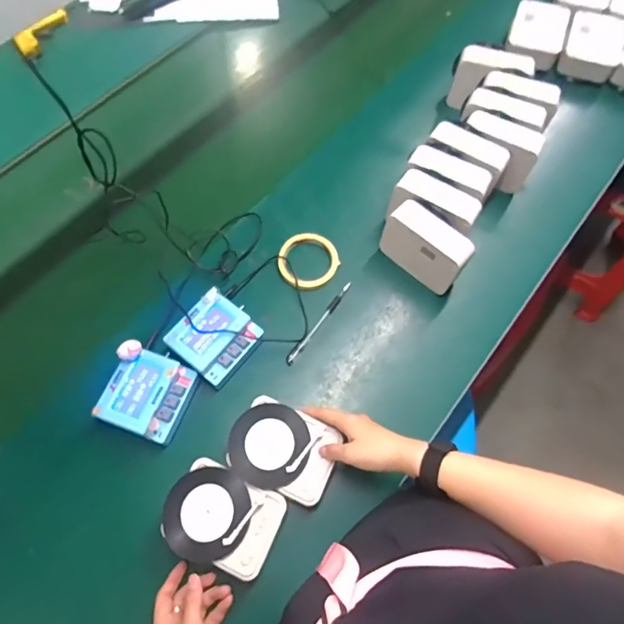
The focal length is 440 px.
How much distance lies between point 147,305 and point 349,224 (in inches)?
14.67

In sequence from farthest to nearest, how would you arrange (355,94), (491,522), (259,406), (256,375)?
(355,94) → (256,375) → (259,406) → (491,522)

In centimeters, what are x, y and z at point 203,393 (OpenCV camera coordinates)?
(-15.1, 11.4, 61.9)

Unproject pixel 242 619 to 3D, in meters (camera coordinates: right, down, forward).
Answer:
(-0.078, 0.345, 0.499)

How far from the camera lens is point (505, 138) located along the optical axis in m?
0.72

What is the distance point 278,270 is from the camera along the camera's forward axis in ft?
2.29

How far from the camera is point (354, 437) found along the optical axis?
52.3 centimetres

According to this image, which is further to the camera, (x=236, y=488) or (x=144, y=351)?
(x=144, y=351)

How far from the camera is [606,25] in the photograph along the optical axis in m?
0.86

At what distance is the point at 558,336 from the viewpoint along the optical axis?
60.64 inches

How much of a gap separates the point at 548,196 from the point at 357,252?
39.5 centimetres

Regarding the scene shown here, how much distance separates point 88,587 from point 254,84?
93.3 cm

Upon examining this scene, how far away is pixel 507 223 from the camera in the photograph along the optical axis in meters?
0.79

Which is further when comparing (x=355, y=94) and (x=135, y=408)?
(x=355, y=94)

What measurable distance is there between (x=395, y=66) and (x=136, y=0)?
572mm

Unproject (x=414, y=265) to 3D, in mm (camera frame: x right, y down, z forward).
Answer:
(156, -71, 676)

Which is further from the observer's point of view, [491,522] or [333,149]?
[333,149]

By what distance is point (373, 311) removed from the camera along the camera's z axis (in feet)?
2.25

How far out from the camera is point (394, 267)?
2.314 feet

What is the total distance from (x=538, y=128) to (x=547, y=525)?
0.61 metres

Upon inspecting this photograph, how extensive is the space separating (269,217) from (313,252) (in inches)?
4.07

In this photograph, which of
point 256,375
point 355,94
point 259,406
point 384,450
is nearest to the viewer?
point 384,450

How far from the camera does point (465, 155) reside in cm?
67.7
